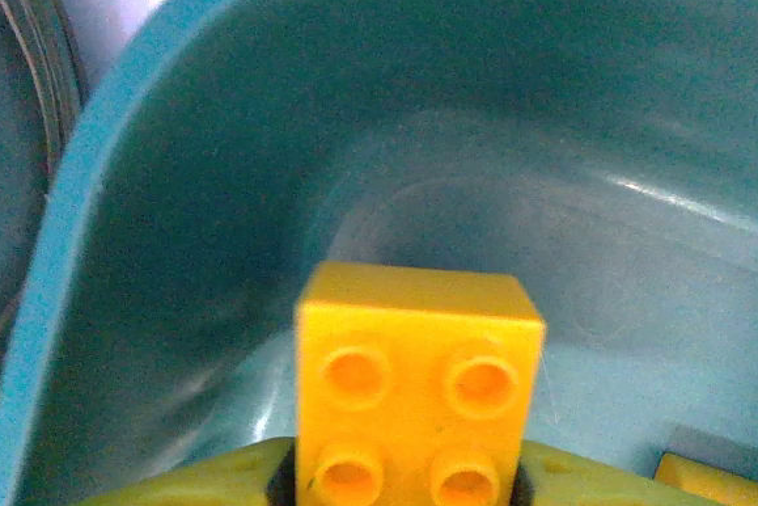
Prompt: Q: in the end effector's frame, how should the end effector translate to align with the brick at (416, 410)?
Response: Right: 0.002 meters, up: 0.022 meters.

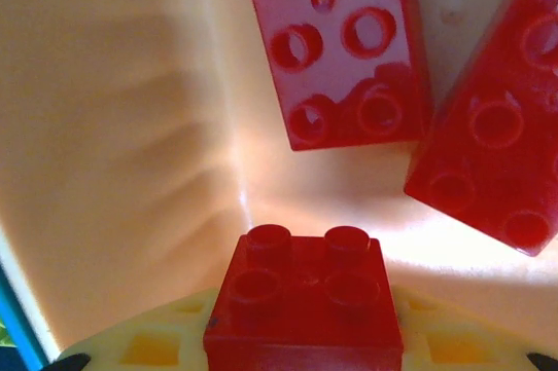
Prompt: Q: in the end effector's frame, how should the end effector translate to align with the orange bin at (103, 113)?
Response: Left: 0.047 meters, up: 0.041 meters.

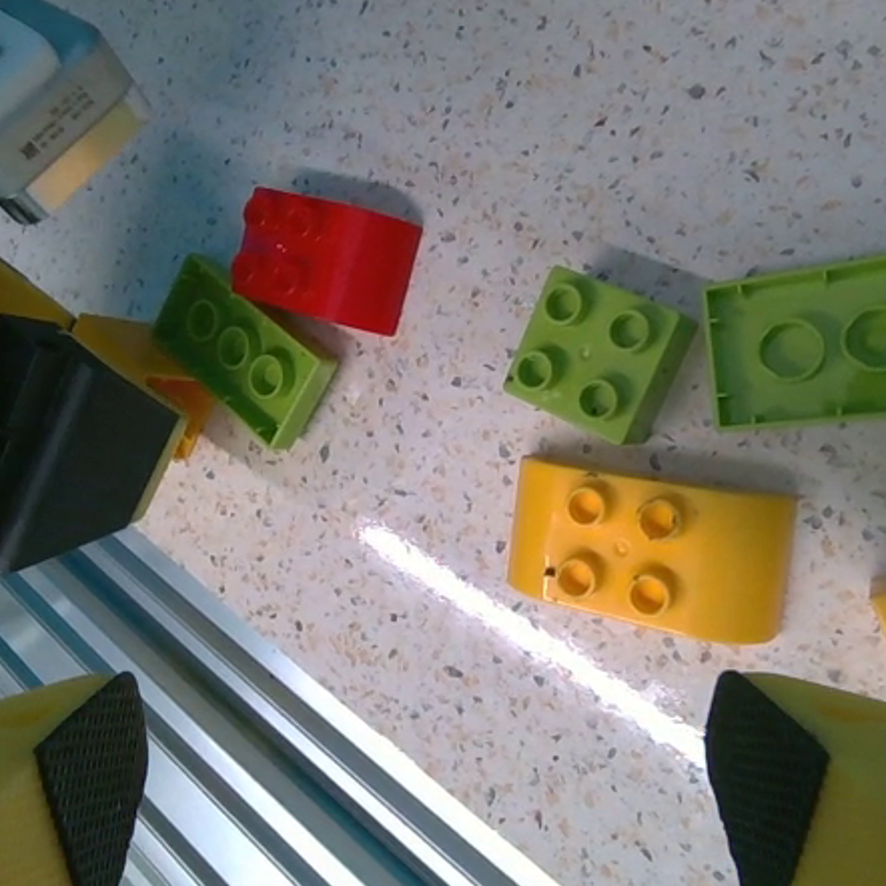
Prompt: Q: in the end effector's frame, how should the end effector translate to align with the small green brick at (598, 349)?
Response: Right: 0.039 meters, up: 0.010 meters.

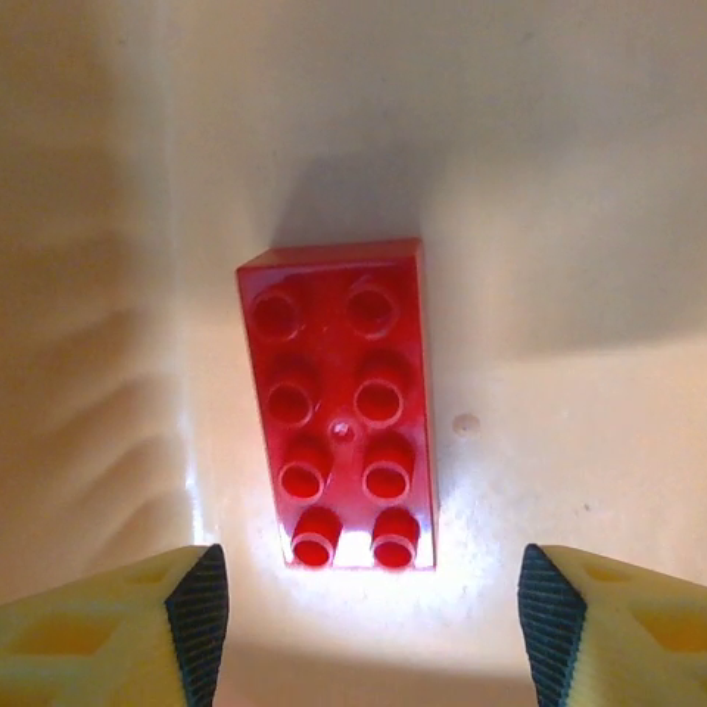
Prompt: Q: in the end effector's frame, how should the end effector translate to align with the red lego at (340, 405)?
Response: Left: 0.006 meters, up: 0.018 meters.

